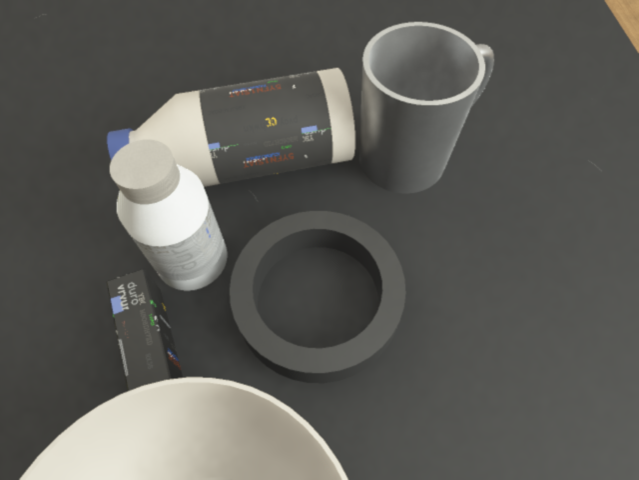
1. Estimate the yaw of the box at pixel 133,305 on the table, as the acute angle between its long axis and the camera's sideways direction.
68 deg
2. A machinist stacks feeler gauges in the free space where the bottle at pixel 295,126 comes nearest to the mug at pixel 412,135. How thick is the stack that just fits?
0.006 m
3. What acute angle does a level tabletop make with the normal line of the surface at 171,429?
35 deg
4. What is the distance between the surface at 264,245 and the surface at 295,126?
0.078 m
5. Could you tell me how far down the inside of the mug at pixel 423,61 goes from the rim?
0.080 m
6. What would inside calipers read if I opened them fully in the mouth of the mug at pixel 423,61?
0.064 m
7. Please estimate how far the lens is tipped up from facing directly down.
30 deg
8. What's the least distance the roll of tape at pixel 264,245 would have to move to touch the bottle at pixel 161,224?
0.014 m
